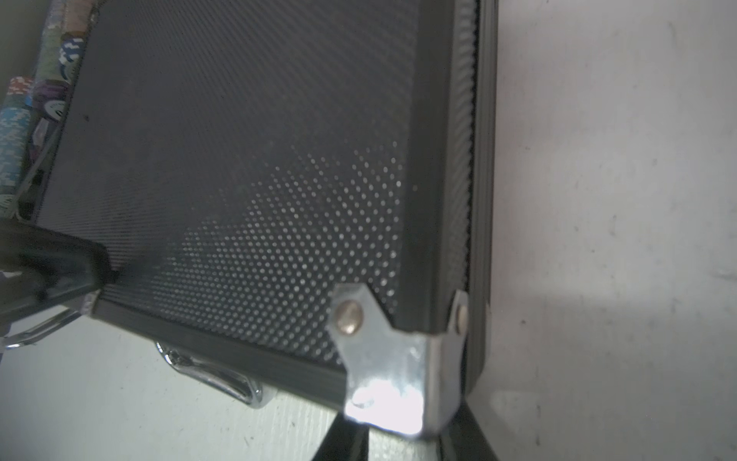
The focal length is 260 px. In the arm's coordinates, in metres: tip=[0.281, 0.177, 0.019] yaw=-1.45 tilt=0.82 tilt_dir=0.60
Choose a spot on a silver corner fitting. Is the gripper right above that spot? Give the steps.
Silver corner fitting: at (382, 370)
Where the gripper would land: (395, 378)
Error right in the picture ≈ 0.021 m (measured parallel to the ground, though from here the point appears left of the landing spot)
Error up in the picture ≈ 0.015 m
Picture right, in the arm's axes = (cos(yaw), sin(yaw)) = (cos(-1.45), sin(-1.45)) = (0.121, -0.993)
Picture up, in the arm's axes = (-sin(yaw), cos(yaw)) = (0.993, 0.121)
Move = error right · picture right + error up · picture up = 0.021 · (0.121, -0.993) + 0.015 · (0.993, 0.121) = (0.017, -0.019) m
Goal = tip + move = (0.281, 0.177) + (0.017, -0.019) = (0.298, 0.158) m
Length of the move = √(0.017² + (-0.019)²) = 0.025 m
Lined up (within 0.02 m)? 0.025 ≥ 0.02, so no
